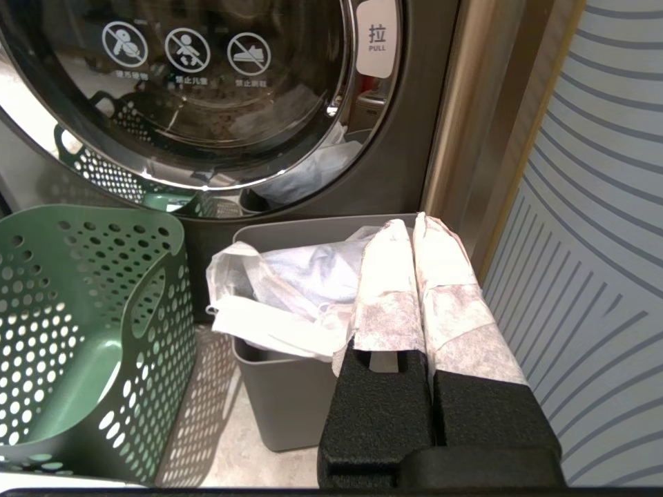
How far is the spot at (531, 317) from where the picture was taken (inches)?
I'd estimate 11.1 inches.
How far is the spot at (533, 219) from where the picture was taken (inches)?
I'd estimate 11.0 inches.
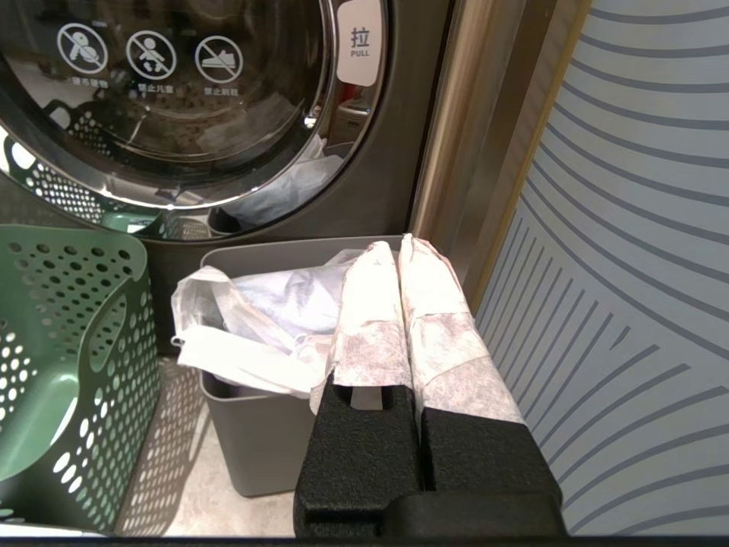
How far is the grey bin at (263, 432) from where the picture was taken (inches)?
I'd estimate 23.4 inches.
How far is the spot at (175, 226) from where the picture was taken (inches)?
I'd estimate 27.2 inches.
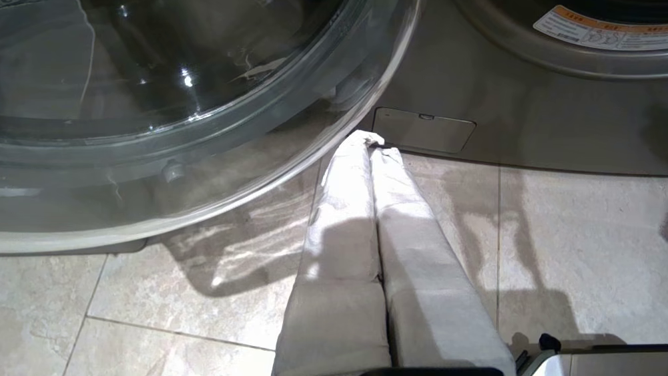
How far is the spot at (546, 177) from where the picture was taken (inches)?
I'd estimate 32.5 inches.
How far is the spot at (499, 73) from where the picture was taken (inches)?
I'd estimate 23.1 inches.
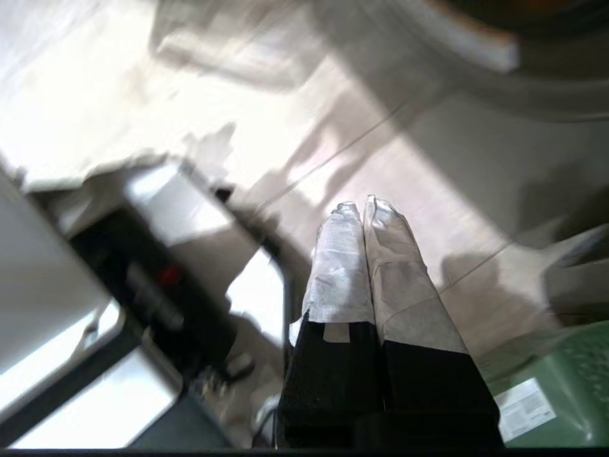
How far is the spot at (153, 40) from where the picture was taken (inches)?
I'd estimate 38.7 inches.
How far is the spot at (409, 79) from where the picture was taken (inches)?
I'd estimate 23.0 inches.
